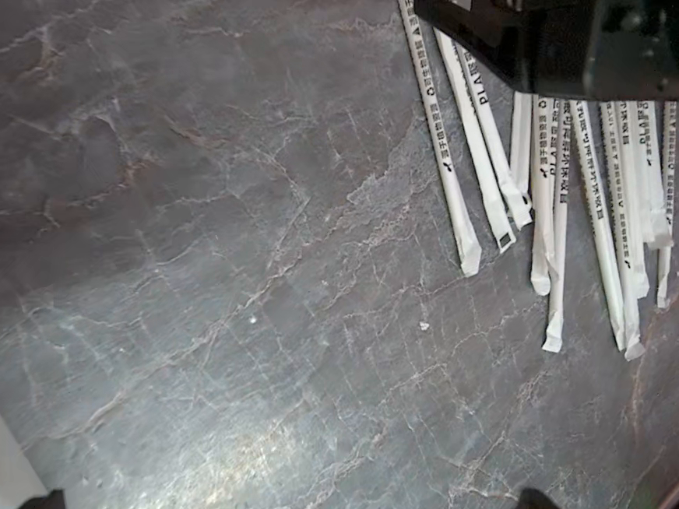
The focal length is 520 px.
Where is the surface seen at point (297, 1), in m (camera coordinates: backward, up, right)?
(-0.234, 0.109, -0.020)

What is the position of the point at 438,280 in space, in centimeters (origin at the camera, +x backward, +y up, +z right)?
(-28.0, -1.2, 5.0)

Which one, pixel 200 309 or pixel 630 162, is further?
pixel 630 162

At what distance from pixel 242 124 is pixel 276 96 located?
0.021m

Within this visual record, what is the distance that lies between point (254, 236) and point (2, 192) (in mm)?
95

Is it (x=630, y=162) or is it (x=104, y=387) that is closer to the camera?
(x=104, y=387)

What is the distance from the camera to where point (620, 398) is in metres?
0.370

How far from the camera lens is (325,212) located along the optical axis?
240mm

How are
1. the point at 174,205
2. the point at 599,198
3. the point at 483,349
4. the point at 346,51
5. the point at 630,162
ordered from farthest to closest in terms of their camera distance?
the point at 630,162 → the point at 599,198 → the point at 483,349 → the point at 346,51 → the point at 174,205

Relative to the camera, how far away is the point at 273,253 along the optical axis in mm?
225

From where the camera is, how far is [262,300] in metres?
0.222

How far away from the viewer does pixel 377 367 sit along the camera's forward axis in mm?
256

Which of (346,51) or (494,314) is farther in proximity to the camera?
(494,314)

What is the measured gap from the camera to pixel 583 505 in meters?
0.344

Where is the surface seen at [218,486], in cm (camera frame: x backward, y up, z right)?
(-20.9, -8.5, -4.9)

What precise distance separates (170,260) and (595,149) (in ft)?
0.952

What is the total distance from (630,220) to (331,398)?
0.248m

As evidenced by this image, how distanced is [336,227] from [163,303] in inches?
3.39

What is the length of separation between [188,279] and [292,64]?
10.2 centimetres

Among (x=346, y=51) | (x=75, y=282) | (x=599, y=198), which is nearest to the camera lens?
(x=75, y=282)

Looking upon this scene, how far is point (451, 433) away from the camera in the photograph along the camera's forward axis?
283 millimetres

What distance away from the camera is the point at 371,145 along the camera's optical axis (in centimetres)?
25.6

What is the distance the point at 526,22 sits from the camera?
6.00 inches
